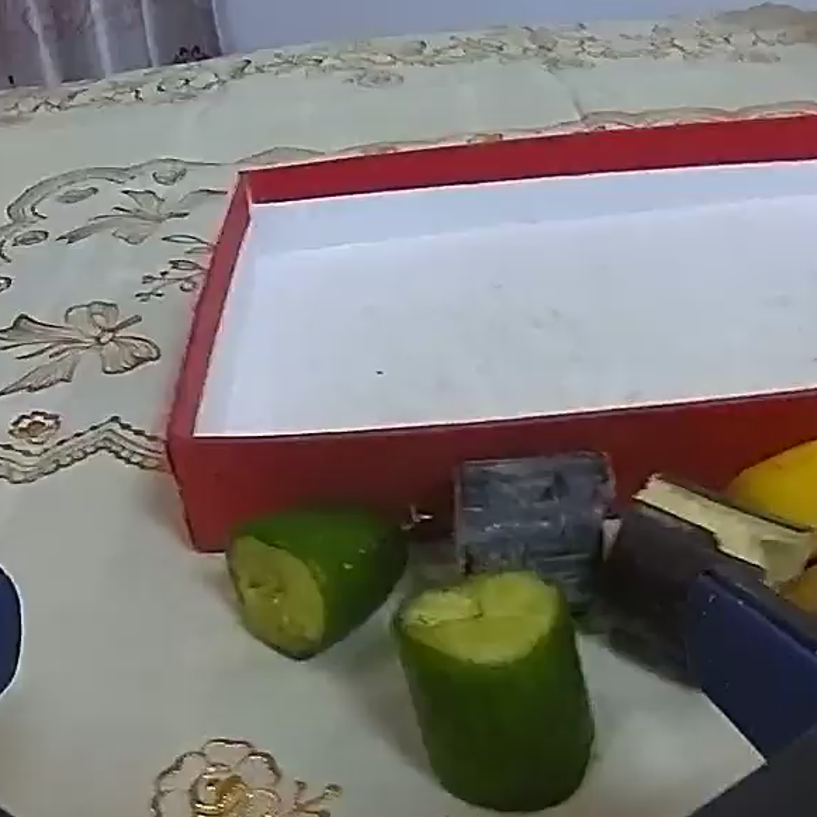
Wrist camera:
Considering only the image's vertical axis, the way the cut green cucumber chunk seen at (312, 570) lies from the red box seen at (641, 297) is down.
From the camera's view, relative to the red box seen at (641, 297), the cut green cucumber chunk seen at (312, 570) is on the left.
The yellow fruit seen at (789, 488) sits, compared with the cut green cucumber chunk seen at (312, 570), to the right in the photo.
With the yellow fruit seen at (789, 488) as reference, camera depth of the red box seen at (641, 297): farther.
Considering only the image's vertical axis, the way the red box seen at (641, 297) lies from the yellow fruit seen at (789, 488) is up.
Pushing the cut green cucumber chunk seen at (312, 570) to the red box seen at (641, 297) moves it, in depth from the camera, farther
